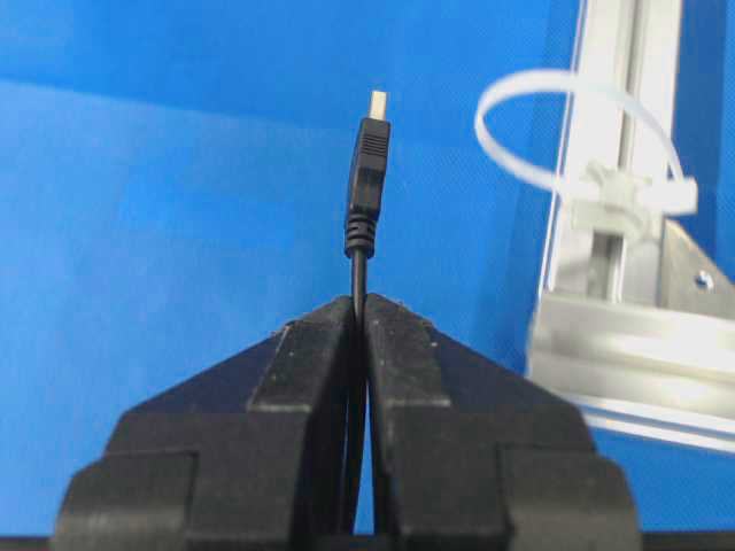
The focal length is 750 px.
Query: depth from camera for the spot at pixel (x=498, y=300)
Answer in millimetres. Answer in a sentence.
Result: The depth of the spot at pixel (x=498, y=300) is 232 mm.
Query: How far back from the lens is the spot at pixel (x=594, y=392) (millimetres)? Answer in a sentence.
Result: The camera is separated from the spot at pixel (x=594, y=392) by 194 mm.
Query: camera to the spot at pixel (x=600, y=260) distance pls
Answer in millimetres. Answer in a sentence.
Result: Relative to the camera, the spot at pixel (x=600, y=260) sits at a depth of 209 mm.
Query: Depth to the spot at pixel (x=536, y=442), please. Answer in millimetres. Answer in a sentence.
Result: The spot at pixel (x=536, y=442) has a depth from the camera of 76 mm.
